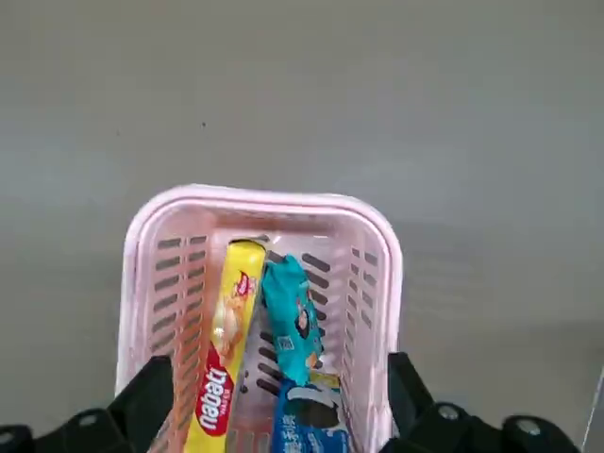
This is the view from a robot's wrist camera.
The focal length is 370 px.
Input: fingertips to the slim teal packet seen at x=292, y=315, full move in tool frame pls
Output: Left 0.3 cm, then down 5.5 cm, then forward 20.0 cm.
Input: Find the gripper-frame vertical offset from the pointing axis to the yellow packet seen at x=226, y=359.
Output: Down 7.7 cm.
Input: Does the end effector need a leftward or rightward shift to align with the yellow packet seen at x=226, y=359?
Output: Left.
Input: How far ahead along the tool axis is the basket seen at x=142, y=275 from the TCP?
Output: Around 11.3 cm.
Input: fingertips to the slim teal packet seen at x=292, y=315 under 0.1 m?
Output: No.
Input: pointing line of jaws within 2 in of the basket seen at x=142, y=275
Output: No.
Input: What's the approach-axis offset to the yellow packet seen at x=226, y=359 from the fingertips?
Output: Around 15.1 cm.
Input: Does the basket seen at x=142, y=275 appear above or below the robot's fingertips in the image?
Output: Above.
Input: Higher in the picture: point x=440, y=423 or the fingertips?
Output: The fingertips.
